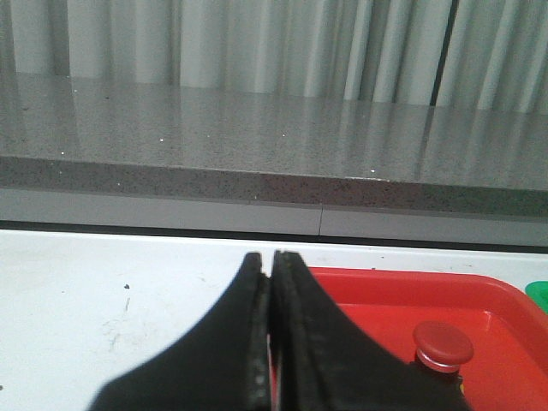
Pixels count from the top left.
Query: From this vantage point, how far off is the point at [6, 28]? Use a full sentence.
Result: The point at [6, 28] has a depth from the camera of 40.6 inches.
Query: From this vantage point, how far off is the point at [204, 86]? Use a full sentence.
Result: The point at [204, 86] has a depth from the camera of 43.0 inches.
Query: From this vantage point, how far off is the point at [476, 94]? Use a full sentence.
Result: The point at [476, 94] has a depth from the camera of 41.6 inches.
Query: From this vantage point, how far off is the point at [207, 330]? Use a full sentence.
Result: The point at [207, 330] has a depth from the camera of 3.0 inches.
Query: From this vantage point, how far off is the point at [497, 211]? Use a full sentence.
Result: The point at [497, 211] has a depth from the camera of 21.7 inches.
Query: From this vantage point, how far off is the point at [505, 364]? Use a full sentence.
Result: The point at [505, 364] has a depth from the camera of 14.6 inches.
